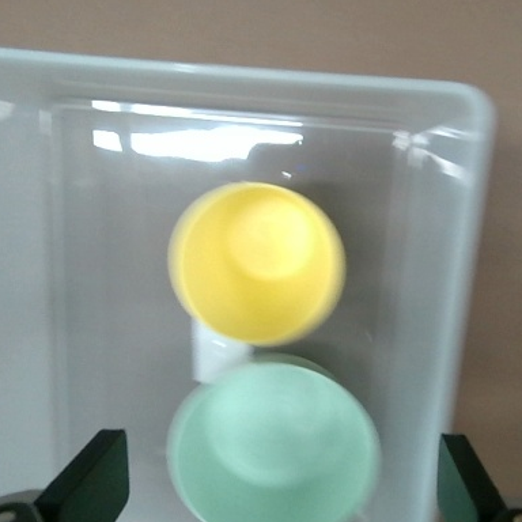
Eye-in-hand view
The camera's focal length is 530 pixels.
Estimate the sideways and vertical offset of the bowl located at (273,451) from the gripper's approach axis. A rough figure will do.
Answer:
0.02 m left and 0.08 m down
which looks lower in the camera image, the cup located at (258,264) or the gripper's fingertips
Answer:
the gripper's fingertips
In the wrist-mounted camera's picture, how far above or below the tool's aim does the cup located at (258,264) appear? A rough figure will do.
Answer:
0.05 m up
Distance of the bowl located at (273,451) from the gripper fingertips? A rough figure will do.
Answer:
0.20 m
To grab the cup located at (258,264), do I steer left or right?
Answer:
left
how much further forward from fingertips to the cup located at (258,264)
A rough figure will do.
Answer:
0.16 m
